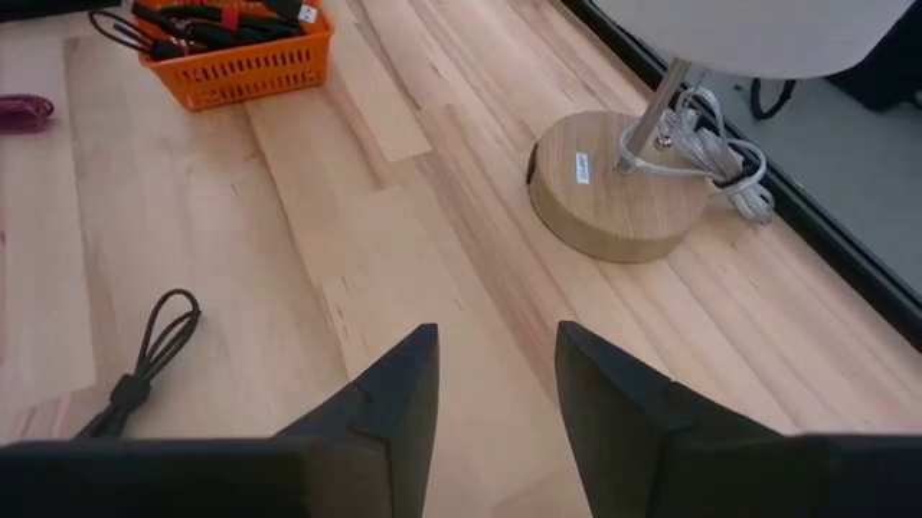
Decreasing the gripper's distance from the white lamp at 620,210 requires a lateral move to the right.
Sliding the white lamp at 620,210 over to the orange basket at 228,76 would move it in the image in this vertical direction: up.
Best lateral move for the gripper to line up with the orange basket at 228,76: left.
